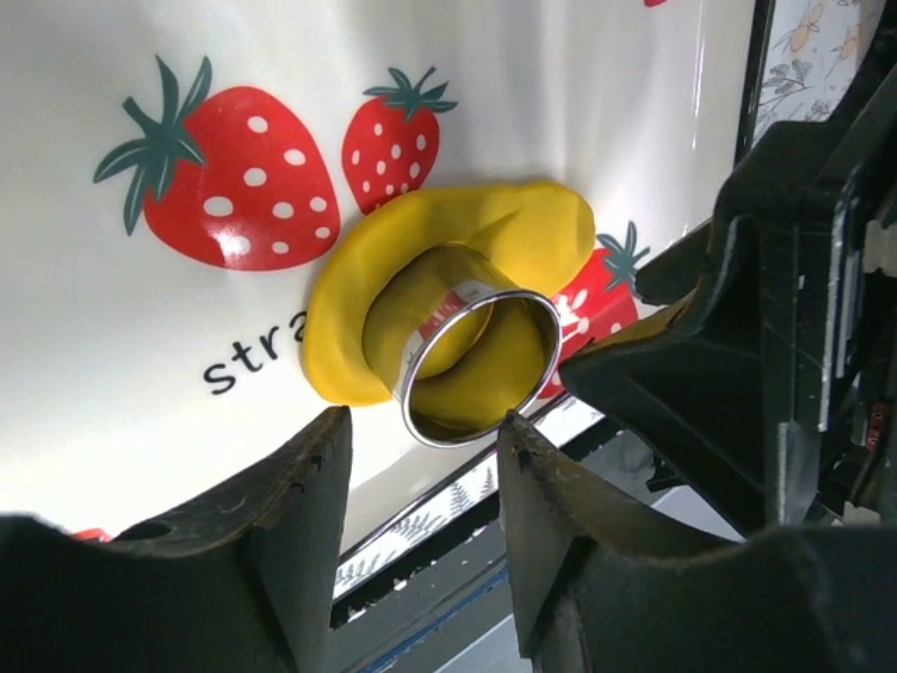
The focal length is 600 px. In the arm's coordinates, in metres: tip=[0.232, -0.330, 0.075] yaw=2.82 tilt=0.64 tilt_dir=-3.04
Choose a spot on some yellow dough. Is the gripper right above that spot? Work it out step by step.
Yellow dough: pixel (523, 223)
Going straight down, the gripper lands at: (321, 317)
Gap right in the picture: about 0.078 m
Gap up in the picture: about 0.011 m
Picture right, in the arm's axes = (cos(yaw), sin(yaw)) = (cos(2.82), sin(2.82)) = (-0.949, 0.316)
Picture up, in the arm's axes = (-sin(yaw), cos(yaw)) = (-0.316, -0.949)
Move = gap right * picture right + gap up * picture up = 0.078 * (-0.949, 0.316) + 0.011 * (-0.316, -0.949) = (-0.077, 0.014) m
New position = tip + move = (0.232, -0.330) + (-0.077, 0.014) = (0.155, -0.316) m
Distance to move = sqrt((-0.077)^2 + 0.014^2) = 0.078 m
Lined up (within 0.02 m)? 0.078 >= 0.02, so no
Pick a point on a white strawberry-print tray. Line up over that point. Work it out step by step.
White strawberry-print tray: pixel (114, 168)
Going straight down, the gripper lands at: (321, 317)
Gap right in the picture: about -0.045 m
Gap up in the picture: about 0.055 m
Picture right, in the arm's axes = (cos(yaw), sin(yaw)) = (cos(2.82), sin(2.82)) = (-0.949, 0.316)
Picture up, in the arm's axes = (-sin(yaw), cos(yaw)) = (-0.316, -0.949)
Move = gap right * picture right + gap up * picture up = -0.045 * (-0.949, 0.316) + 0.055 * (-0.316, -0.949) = (0.025, -0.066) m
New position = tip + move = (0.232, -0.330) + (0.025, -0.066) = (0.257, -0.396) m
Distance to move = sqrt(0.025^2 + (-0.066)^2) = 0.071 m
Lined up already (within 0.02 m)? 0.071 >= 0.02, so no
